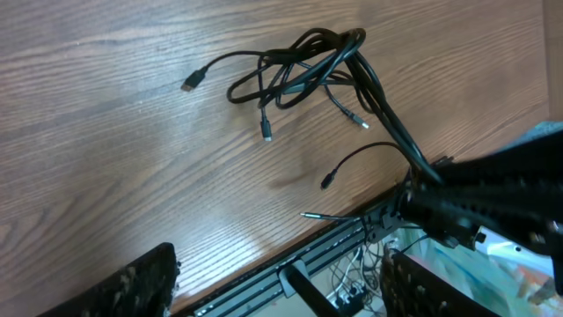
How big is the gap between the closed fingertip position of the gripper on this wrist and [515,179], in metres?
0.126

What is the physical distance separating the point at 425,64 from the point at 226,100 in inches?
15.40

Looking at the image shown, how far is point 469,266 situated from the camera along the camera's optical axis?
1.234m

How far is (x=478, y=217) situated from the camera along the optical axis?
166 millimetres

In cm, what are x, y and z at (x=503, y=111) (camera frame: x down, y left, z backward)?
(-11.1, -51.9, -66.3)

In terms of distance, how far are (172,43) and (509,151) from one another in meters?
0.362

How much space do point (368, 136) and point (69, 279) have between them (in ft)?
1.573

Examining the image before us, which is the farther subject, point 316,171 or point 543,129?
point 543,129

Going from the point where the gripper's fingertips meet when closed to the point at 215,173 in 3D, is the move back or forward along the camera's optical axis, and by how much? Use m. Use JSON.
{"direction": "forward", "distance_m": 0.307}

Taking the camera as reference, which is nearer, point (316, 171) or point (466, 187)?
point (466, 187)

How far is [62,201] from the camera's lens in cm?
33.2

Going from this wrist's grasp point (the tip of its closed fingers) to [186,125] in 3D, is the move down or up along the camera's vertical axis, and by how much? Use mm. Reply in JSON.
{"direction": "up", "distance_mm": 78}

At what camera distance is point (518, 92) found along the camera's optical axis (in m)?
0.677

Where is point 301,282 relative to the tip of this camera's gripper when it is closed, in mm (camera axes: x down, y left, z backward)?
(147, -29, -324)

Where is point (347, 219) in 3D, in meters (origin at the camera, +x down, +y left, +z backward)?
(0.104, -0.112, -0.490)

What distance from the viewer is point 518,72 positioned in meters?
0.667

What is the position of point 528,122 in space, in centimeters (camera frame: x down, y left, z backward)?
(-9.1, -61.8, -71.1)

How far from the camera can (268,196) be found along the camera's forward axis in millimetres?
441

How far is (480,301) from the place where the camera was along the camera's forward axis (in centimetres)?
125.4

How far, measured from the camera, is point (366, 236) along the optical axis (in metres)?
0.504

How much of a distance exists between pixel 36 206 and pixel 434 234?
50.8 centimetres

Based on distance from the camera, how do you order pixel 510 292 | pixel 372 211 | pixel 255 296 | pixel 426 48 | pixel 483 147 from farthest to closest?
pixel 510 292 > pixel 483 147 > pixel 426 48 > pixel 372 211 > pixel 255 296

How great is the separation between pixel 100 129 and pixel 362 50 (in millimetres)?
406

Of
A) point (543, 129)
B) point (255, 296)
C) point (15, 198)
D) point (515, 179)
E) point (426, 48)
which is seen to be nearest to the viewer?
point (515, 179)

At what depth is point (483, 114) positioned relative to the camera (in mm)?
633

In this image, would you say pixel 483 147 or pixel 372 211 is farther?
pixel 483 147

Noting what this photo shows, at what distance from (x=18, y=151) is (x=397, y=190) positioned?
549mm
